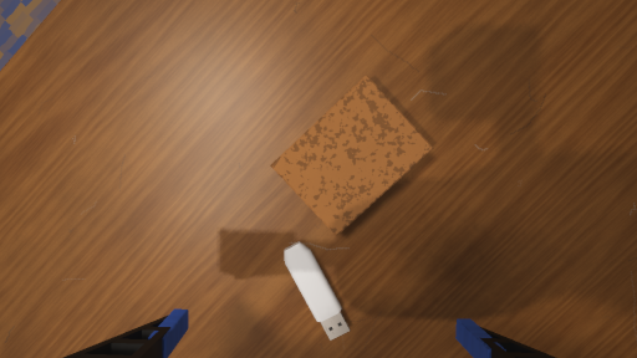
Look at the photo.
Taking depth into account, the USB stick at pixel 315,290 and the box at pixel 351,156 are 7 centimeters apart.
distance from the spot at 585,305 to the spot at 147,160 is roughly 25 centimeters
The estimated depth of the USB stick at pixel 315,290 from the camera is 19 centimeters.
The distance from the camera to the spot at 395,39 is 19 centimeters.
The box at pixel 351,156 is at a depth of 17 centimeters.
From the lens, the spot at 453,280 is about 20 centimeters away.
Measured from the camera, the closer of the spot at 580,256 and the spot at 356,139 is the spot at 356,139.
